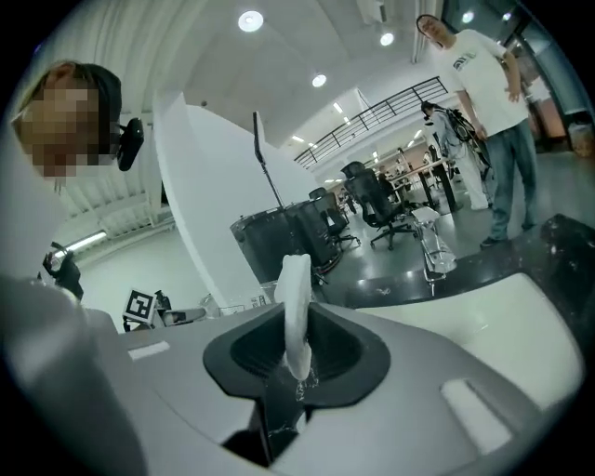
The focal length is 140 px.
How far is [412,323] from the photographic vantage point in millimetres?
210

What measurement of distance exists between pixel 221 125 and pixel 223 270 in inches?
112.72

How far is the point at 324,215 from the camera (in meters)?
2.28

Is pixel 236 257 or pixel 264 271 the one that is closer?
pixel 236 257

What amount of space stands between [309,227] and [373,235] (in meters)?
1.23

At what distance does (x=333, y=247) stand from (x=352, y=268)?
47.9cm

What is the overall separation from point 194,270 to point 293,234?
3.67 metres

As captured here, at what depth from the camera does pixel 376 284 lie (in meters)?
0.37

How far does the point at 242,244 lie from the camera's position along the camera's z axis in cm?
116.3

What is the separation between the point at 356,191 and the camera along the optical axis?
5.220 feet

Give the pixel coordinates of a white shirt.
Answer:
(479,84)

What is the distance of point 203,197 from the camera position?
69.7 centimetres

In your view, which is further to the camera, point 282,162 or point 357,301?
point 282,162

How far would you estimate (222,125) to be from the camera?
6.734 ft

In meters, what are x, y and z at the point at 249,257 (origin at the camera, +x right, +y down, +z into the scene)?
(-0.446, 0.191, 1.178)

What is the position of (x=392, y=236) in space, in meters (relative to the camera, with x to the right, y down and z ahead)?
(1.193, 0.005, 1.631)

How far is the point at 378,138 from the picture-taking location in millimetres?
4115

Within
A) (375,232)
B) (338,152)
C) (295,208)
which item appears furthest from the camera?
(338,152)
